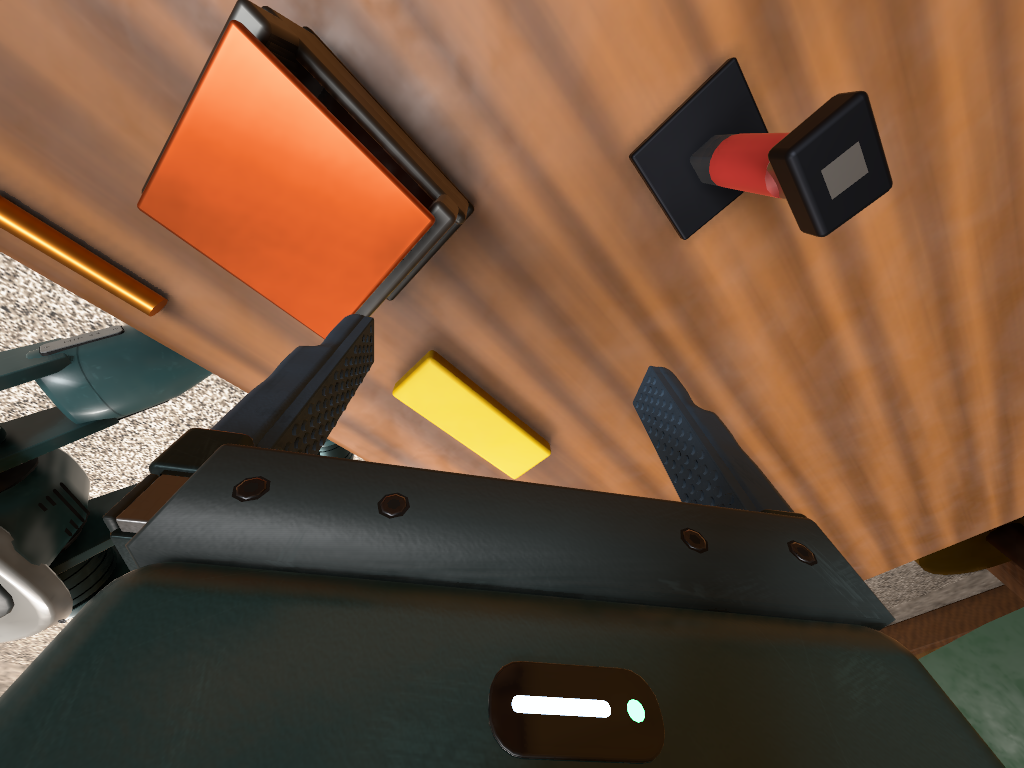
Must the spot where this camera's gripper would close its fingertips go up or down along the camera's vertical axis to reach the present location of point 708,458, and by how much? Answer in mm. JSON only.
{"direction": "down", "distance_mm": 30}

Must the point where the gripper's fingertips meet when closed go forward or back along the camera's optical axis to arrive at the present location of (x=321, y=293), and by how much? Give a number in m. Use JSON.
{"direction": "forward", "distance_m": 0.018}

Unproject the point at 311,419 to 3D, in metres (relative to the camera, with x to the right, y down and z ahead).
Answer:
(-0.052, 0.009, 0.097)

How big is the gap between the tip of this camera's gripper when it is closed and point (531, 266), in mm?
141

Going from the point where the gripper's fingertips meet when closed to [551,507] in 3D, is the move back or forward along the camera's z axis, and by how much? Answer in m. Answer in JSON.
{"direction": "back", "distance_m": 0.089}

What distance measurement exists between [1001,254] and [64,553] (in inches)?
42.25

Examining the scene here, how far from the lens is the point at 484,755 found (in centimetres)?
3.5

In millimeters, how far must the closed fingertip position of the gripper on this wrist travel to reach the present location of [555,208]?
149

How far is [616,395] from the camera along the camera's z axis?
33.9cm

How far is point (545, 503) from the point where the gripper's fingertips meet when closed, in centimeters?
9.3

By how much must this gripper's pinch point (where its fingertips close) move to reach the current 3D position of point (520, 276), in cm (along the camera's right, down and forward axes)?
(0.6, -7.0, 12.0)

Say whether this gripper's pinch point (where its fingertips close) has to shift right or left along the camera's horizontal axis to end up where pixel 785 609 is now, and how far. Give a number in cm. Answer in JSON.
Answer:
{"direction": "right", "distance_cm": 4.1}

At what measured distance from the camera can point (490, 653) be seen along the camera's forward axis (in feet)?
0.140

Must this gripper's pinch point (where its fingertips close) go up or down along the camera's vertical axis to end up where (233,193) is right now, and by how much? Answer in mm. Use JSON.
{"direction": "up", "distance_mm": 67}

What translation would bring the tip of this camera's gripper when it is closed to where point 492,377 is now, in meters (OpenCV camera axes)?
(-0.017, 0.003, 0.167)

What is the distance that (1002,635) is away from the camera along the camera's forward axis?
0.849 metres

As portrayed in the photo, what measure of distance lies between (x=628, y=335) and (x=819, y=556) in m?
0.254

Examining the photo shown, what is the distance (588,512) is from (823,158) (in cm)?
17.0

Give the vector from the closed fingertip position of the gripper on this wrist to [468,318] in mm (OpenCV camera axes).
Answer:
(-34, -42, 136)

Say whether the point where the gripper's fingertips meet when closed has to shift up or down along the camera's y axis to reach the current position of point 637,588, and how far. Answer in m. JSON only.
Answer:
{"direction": "down", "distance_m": 0.038}
